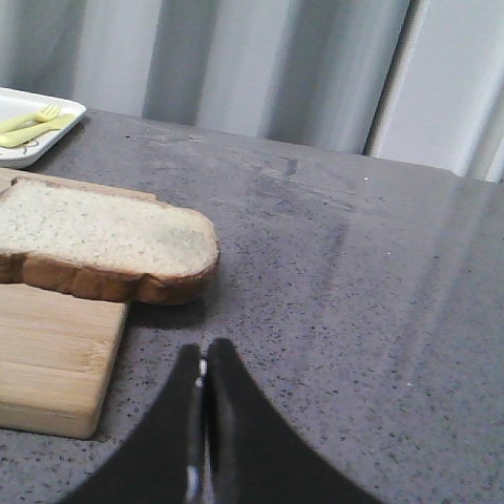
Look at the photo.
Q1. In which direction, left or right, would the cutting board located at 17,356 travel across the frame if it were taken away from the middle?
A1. left

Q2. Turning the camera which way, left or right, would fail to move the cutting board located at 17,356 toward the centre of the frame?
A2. right

